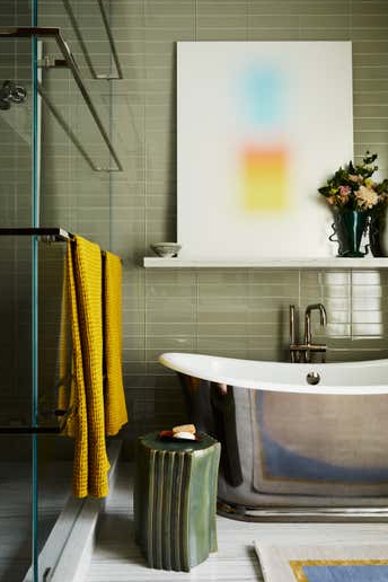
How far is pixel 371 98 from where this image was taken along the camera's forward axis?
353 centimetres

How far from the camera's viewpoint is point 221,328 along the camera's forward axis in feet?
11.5

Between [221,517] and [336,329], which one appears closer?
[221,517]

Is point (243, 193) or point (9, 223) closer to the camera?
point (9, 223)

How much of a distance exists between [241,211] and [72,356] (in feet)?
5.77

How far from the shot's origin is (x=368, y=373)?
3.30m

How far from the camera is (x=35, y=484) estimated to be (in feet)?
5.39

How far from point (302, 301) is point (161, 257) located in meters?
0.85

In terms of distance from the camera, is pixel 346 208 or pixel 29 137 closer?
pixel 29 137

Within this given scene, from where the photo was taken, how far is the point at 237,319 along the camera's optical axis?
11.5ft

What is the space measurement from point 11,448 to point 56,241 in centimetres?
57

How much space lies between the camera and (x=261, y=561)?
225 cm

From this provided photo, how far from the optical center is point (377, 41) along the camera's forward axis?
3.53m

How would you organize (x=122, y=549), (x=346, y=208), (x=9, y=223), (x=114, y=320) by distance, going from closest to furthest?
(x=9, y=223) < (x=122, y=549) < (x=114, y=320) < (x=346, y=208)

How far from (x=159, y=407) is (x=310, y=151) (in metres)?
1.68

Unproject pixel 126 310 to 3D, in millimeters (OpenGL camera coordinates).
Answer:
(-380, -111, -3509)

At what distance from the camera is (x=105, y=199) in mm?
3062

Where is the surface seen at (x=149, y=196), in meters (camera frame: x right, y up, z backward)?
(-0.26, 0.54, -3.53)

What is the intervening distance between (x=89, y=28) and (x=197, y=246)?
1.33 m

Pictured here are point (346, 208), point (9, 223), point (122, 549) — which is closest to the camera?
point (9, 223)

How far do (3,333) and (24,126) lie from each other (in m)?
0.50

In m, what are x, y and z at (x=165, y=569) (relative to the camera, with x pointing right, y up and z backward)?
(-0.10, -0.98, -2.21)

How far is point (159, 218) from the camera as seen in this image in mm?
3525
